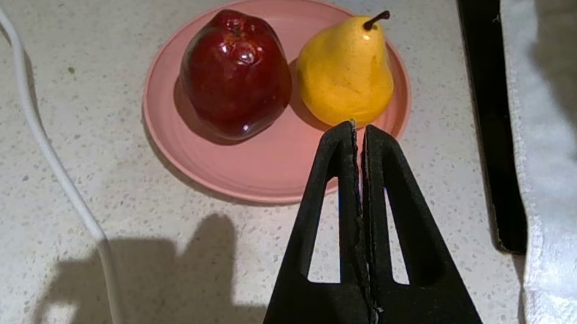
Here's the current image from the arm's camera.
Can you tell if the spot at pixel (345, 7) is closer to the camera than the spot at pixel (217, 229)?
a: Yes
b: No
b

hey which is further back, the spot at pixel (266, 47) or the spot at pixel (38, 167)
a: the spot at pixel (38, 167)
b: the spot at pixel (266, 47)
a

